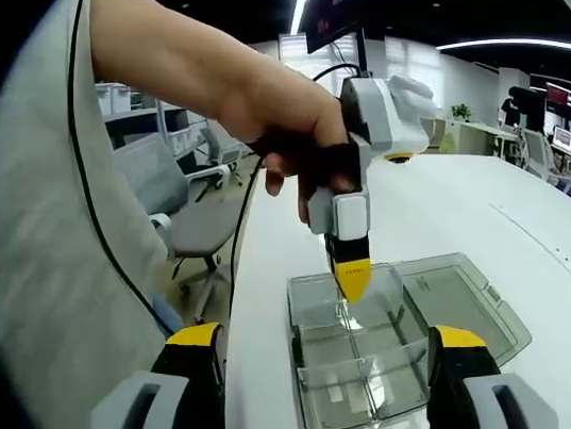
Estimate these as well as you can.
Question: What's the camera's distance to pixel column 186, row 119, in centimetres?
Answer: About 252 centimetres from the camera.

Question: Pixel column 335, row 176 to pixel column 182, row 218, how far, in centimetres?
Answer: 117 centimetres

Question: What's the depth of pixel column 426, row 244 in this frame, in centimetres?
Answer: Its depth is about 31 centimetres.

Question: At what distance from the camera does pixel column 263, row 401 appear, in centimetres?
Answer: Close to 15 centimetres.

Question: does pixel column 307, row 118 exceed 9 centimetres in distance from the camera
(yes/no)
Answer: Yes.

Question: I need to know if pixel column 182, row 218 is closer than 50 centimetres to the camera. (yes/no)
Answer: No.

